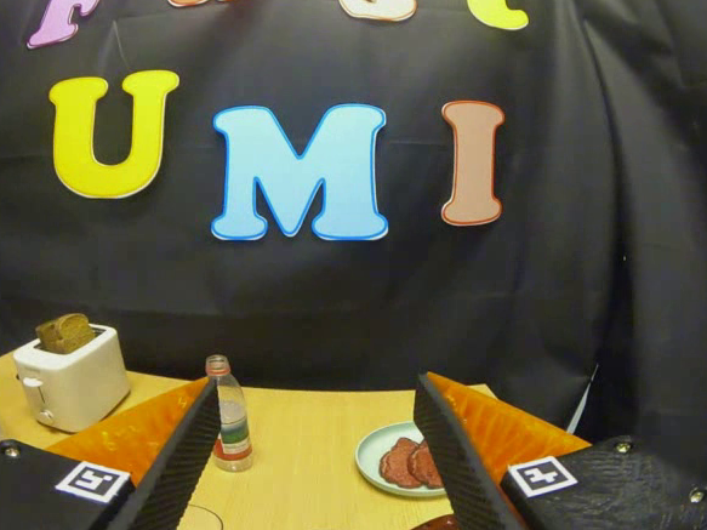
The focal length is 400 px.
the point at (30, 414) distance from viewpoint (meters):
0.504
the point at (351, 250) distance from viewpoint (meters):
0.827
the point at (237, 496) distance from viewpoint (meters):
0.448
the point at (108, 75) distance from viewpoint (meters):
0.677
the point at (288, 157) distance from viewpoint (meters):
0.776
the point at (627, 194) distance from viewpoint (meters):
0.677
